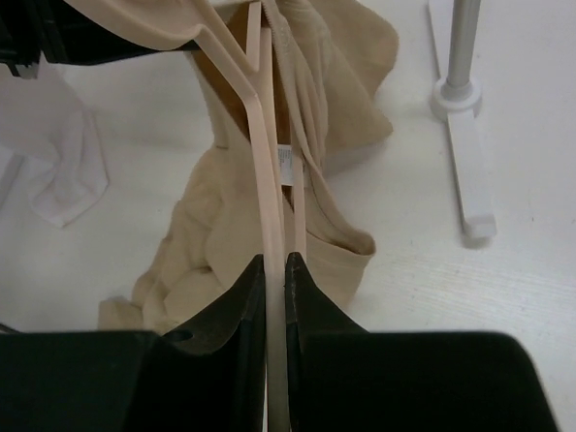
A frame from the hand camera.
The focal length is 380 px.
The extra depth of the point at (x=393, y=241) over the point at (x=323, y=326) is 14in.
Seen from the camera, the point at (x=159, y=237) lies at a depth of 21in.
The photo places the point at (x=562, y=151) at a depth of 17in.
